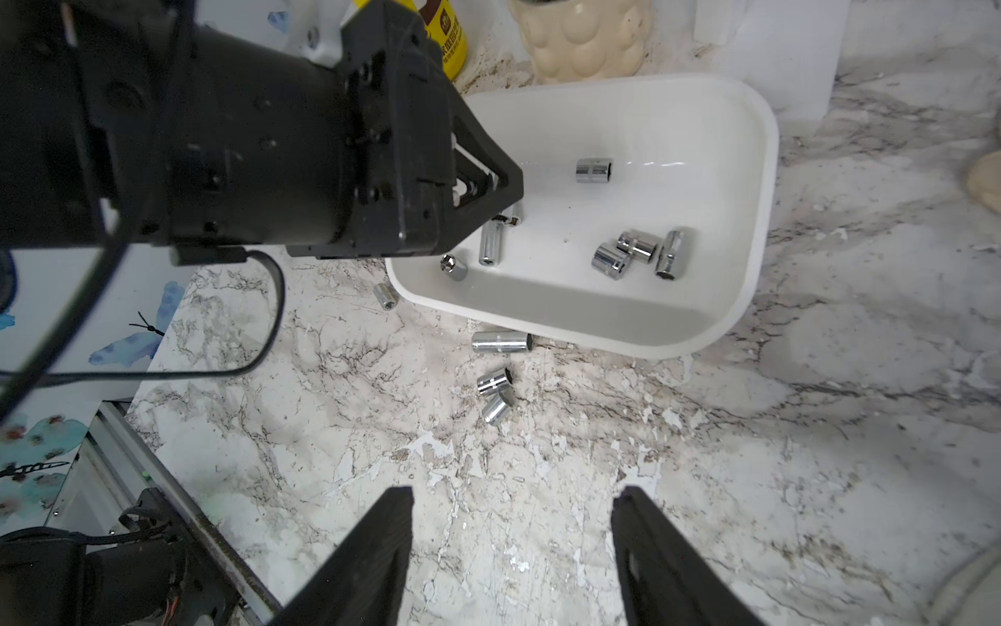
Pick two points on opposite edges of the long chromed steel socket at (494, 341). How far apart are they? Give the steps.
True size ≈ 4.8 cm
Edge pixels: (472, 341), (532, 341)
Size in the image = 532 - 472 = 60 px
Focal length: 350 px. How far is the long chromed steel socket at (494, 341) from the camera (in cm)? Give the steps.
Depth = focal length · true size / size in the image = 350 · 4.8 / 60 = 28.0 cm
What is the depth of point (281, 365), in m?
0.385
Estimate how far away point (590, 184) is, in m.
0.288
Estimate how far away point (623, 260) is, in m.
0.250
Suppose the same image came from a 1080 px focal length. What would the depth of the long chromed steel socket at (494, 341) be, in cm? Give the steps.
Depth = focal length · true size / size in the image = 1080 · 4.8 / 60 = 86.4 cm
